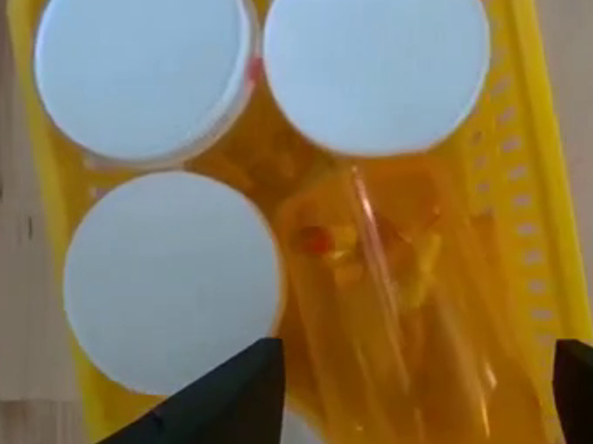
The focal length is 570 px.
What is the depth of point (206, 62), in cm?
11.2
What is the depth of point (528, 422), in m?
0.114
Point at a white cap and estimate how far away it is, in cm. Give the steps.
Pixel: (376, 51)
Opposite edges: (264, 50), (490, 50)
Apparent size = 490 - 264 = 226 px
True size ~ 4.4 cm
Depth = focal length * true size / apparent size = 570 * 4.4 / 226 = 11.1 cm
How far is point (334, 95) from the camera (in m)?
0.111
